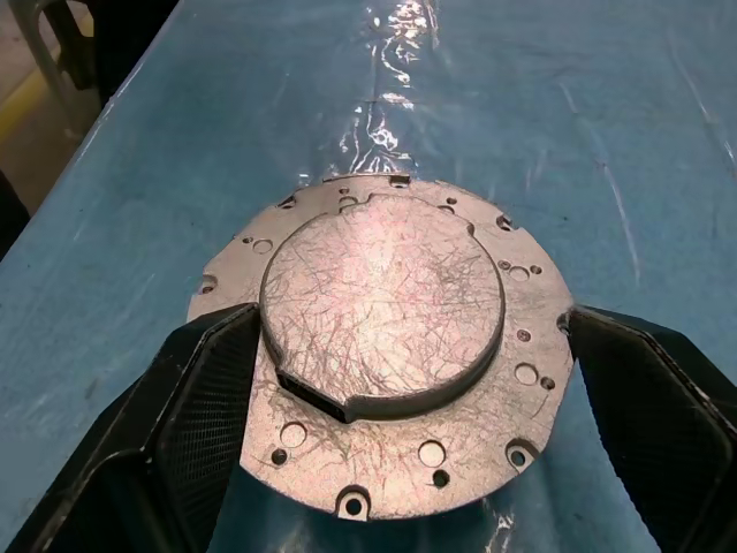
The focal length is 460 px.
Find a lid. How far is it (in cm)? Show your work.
Location: (385, 334)
Edges: (251, 392), (564, 283)
Size in pixels = √((564 − 251)² + (392 − 283)²) = 331 px
Real size ≈ 7.8 cm
Distance from the camera = focal length × real size / size in pixels = 460 × 7.8 / 331 = 10.8 cm
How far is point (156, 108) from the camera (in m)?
0.228
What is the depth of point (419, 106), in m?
0.237
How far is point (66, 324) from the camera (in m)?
0.151
